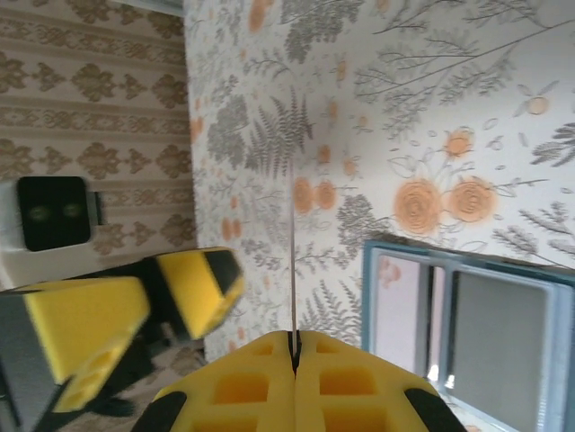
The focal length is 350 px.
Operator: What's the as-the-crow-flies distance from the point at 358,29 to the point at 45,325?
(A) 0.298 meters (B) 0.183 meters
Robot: A
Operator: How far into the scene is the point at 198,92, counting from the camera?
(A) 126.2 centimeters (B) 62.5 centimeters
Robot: B
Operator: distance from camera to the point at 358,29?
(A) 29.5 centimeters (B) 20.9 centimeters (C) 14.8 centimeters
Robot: A
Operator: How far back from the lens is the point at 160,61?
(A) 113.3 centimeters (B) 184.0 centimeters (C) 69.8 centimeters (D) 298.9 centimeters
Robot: C
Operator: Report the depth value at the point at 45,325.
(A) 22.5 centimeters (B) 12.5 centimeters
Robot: B
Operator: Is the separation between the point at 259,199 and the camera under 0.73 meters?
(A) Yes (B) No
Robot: A
